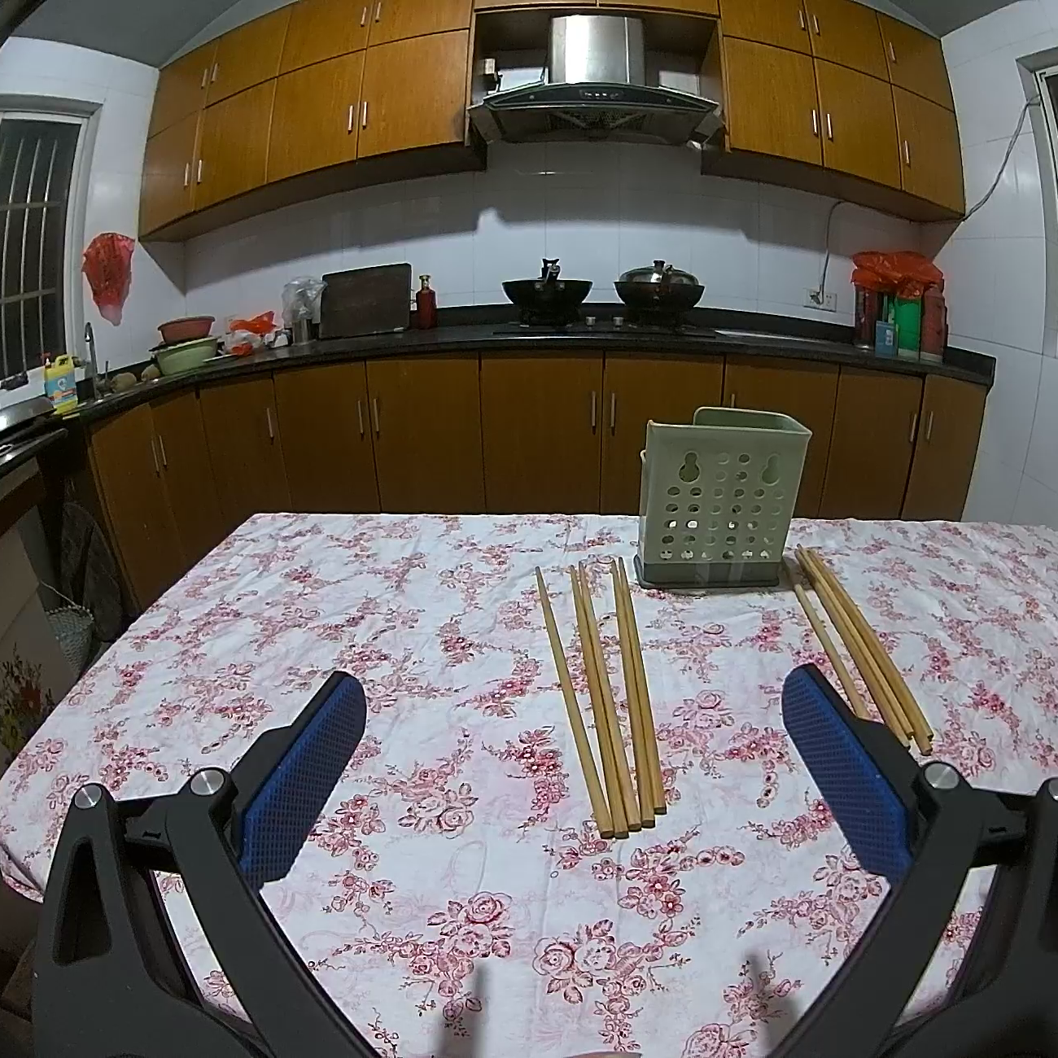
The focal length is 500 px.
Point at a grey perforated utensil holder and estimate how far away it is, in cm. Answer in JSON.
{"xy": [719, 483], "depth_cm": 38.4}
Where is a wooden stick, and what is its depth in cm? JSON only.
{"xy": [551, 626], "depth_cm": 37.4}
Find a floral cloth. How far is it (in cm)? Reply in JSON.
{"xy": [456, 894], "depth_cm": 17.8}
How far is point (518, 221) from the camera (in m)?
1.76
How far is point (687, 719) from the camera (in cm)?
28.7
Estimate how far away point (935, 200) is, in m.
1.31
